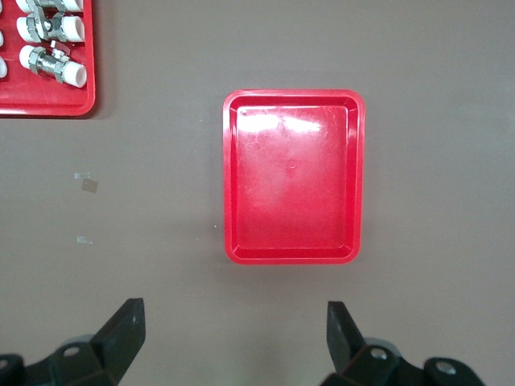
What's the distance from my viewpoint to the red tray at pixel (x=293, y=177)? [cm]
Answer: 61.9 cm
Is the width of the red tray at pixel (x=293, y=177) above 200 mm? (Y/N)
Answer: Y
